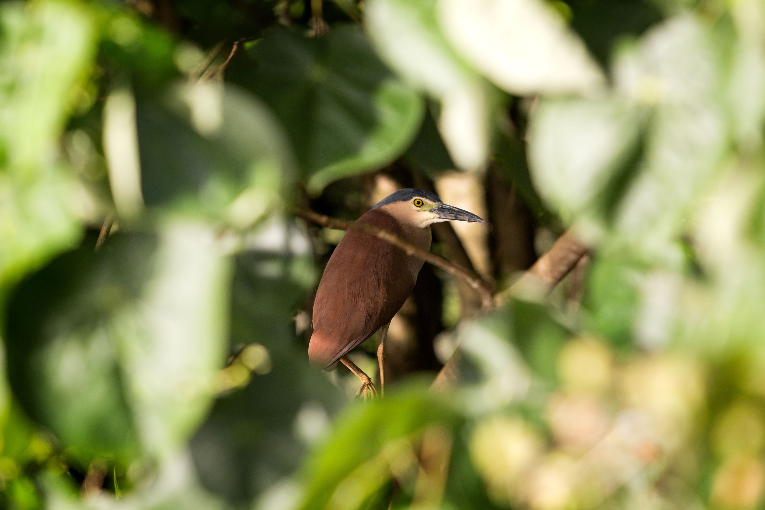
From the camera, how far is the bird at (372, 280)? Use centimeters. 120 centimeters.
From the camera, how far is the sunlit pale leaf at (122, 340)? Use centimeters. 45 centimeters.
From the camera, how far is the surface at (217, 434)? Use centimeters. 47 centimeters.
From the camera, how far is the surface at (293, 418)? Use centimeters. 47 centimeters.
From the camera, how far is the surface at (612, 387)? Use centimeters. 45 centimeters.
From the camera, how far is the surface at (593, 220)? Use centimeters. 46 centimeters.
